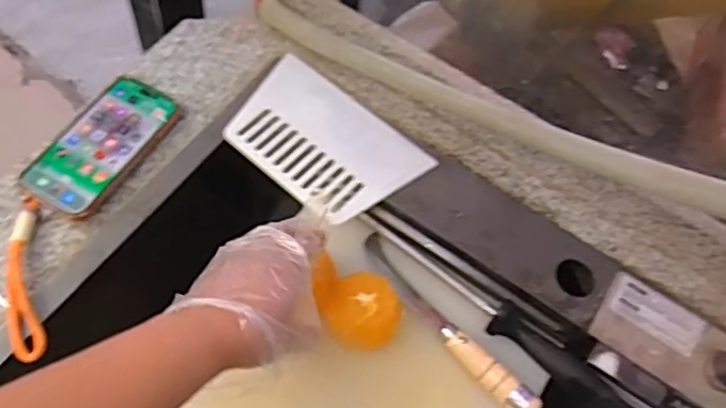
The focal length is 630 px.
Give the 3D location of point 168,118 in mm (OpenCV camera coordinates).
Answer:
(-184, -81, 583)

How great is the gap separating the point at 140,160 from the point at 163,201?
0.04 meters

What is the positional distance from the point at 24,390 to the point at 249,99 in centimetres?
37.2

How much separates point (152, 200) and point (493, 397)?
33.4cm

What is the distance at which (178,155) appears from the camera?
57.9 centimetres

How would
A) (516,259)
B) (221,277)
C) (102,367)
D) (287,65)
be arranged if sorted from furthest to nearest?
1. (287,65)
2. (516,259)
3. (221,277)
4. (102,367)

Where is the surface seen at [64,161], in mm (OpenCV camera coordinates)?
(-264, -37, 542)

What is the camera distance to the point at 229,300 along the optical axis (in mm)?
402

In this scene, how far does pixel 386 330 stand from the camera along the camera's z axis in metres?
0.52

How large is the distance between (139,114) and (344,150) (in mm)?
194

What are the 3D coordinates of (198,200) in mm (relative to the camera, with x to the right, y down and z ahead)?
(-158, -4, 595)

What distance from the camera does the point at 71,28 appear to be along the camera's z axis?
1719mm

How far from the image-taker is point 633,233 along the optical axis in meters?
0.59

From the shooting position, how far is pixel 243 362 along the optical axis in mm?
401

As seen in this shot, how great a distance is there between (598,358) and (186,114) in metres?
0.42

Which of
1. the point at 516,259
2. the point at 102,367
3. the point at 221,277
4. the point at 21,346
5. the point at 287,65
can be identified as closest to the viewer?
the point at 102,367

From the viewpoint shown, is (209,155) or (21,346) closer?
(21,346)

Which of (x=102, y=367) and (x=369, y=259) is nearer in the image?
(x=102, y=367)

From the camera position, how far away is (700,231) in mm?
547

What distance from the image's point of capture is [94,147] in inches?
21.67

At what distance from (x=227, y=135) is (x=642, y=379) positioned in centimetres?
40.7

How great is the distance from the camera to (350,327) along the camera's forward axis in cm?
51.7

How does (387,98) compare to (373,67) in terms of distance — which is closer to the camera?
(373,67)
